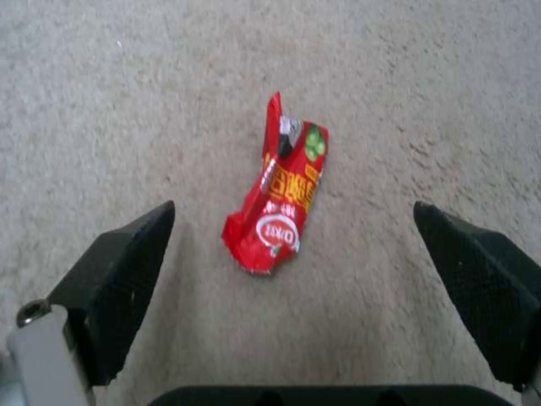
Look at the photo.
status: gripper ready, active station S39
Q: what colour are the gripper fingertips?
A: black
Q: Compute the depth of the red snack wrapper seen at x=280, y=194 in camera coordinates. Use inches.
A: 5.5
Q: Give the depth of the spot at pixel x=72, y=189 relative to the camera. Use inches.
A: 5.3
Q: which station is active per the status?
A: The active station is S39.
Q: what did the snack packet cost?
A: I can't tell its price from a photo.
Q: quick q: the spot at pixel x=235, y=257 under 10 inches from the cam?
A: Yes.
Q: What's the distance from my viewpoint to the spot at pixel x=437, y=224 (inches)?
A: 4.2
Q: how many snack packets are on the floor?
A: There is one snack packet.
